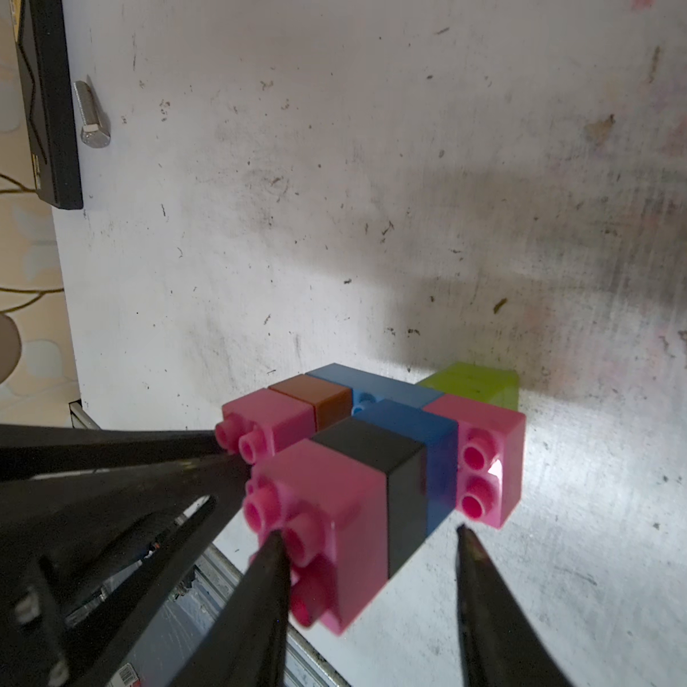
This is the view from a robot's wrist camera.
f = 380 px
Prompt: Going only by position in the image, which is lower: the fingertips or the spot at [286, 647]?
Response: The spot at [286, 647]

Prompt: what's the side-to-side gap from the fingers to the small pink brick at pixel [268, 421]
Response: 4.0 centimeters left

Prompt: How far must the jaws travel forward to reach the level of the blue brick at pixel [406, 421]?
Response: 4.3 centimeters

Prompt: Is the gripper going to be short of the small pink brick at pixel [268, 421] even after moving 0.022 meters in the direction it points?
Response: Yep

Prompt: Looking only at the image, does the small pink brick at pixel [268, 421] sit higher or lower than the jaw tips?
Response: Higher

